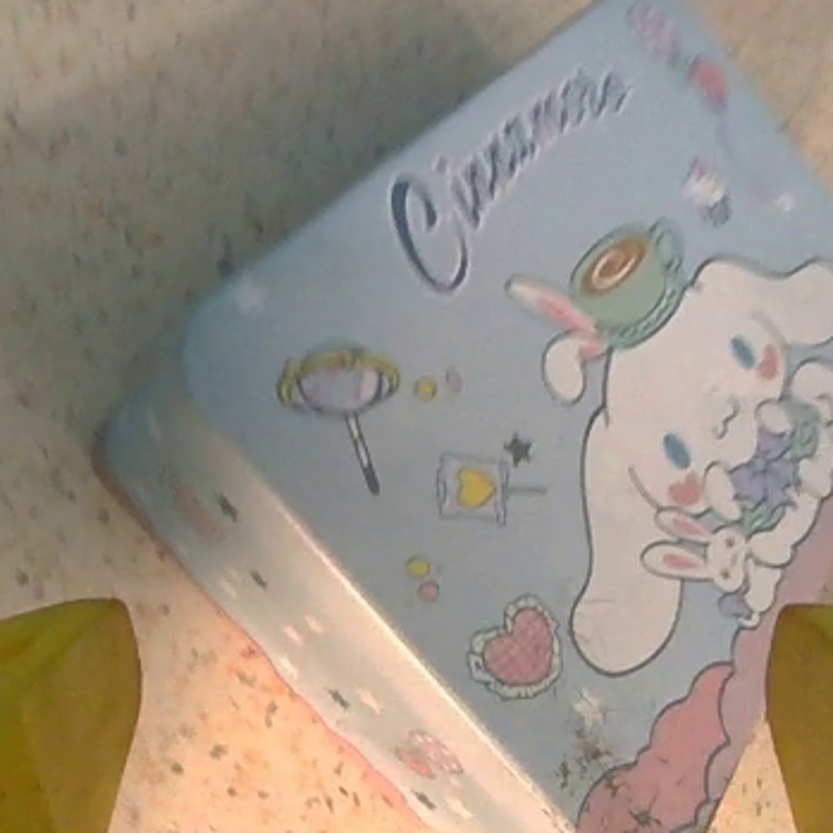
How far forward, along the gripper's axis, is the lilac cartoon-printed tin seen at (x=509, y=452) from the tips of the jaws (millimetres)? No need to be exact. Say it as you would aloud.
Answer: Seventy-two millimetres.
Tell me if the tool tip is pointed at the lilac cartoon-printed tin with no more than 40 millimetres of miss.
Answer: Yep.
